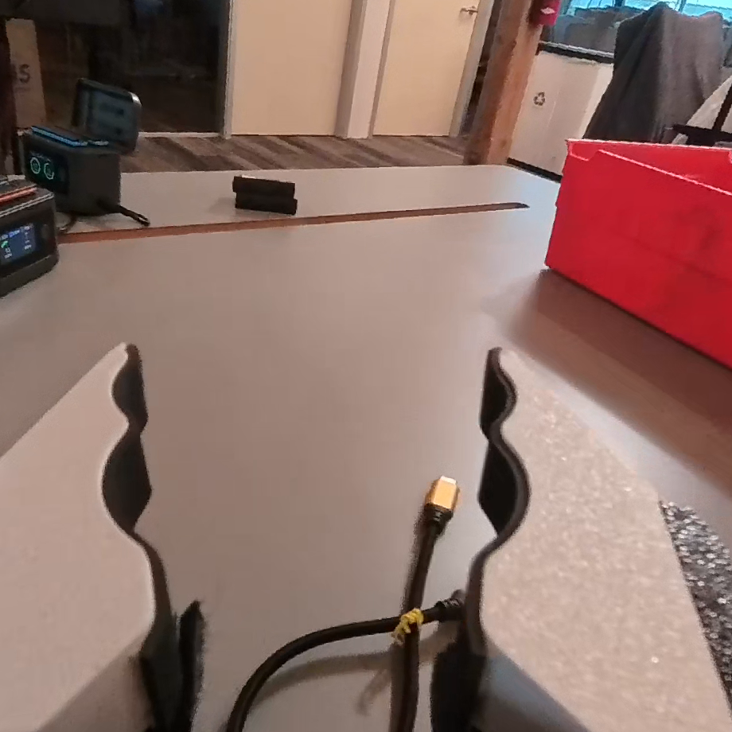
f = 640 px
Query: Estimate how far the grey table at pixel (295, 309) lies from the small black block at pixel (266, 196) in the physical scene. Use cm. Return JSON.
Result: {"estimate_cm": 21.2}
Query: Estimate how far the surface at (420, 80) lies from the surface at (698, 495) in the physical scene. Use cm. Return JSON.
Result: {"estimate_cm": 523.3}
Query: Estimate how far the surface at (22, 110) lies from the surface at (676, 340) in the physical scene. Use cm. Return JSON.
Result: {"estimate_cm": 398.5}
Query: Estimate how far the surface at (581, 347) lies from the surface at (441, 321) in the physical scene. Use cm. Return JSON.
Result: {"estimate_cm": 9.5}
Query: Depth reading at the grey table at pixel (295, 309) in cm? Return JSON.
Result: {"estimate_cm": 42.4}
